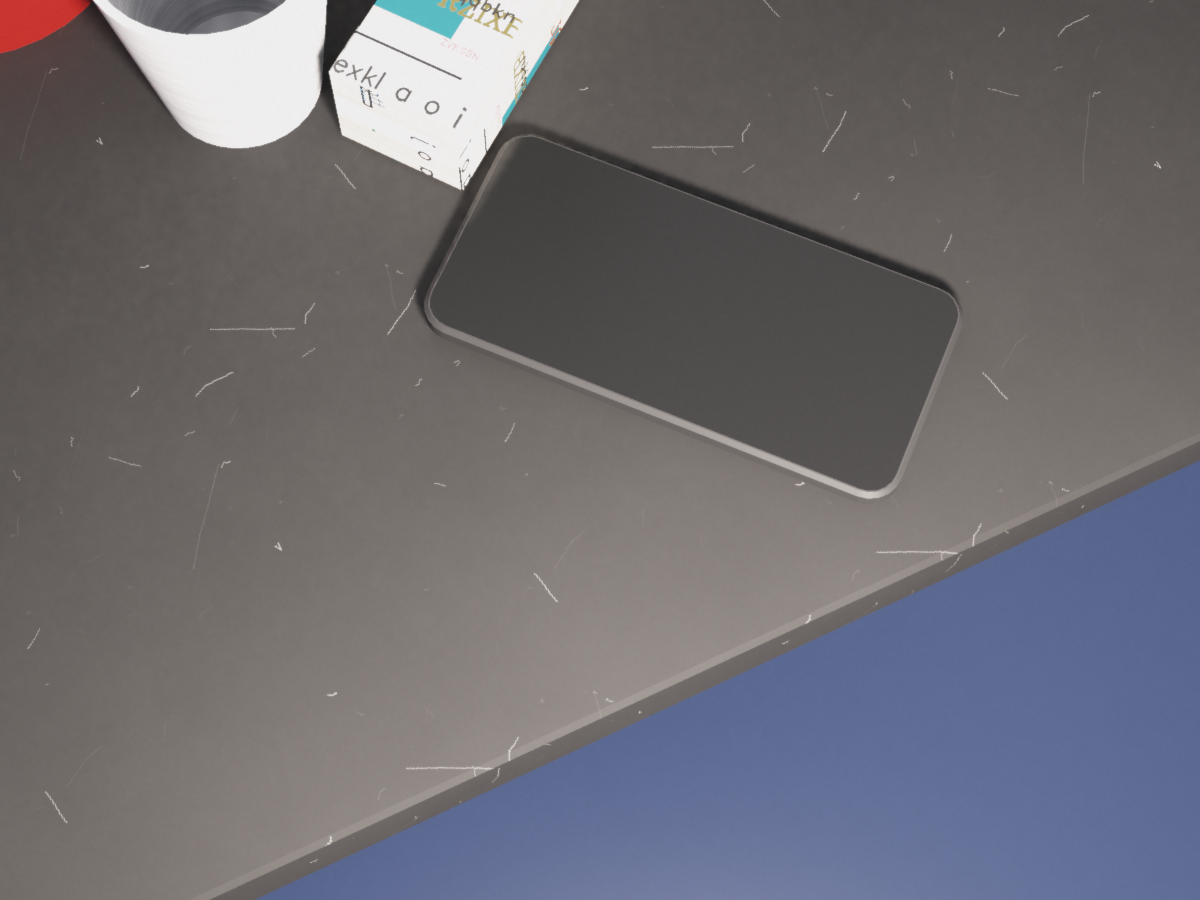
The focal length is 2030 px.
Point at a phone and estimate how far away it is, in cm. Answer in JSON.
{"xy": [696, 317], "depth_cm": 64.0}
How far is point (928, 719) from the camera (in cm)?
136.0
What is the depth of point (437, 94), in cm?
63.2
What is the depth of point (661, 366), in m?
0.634
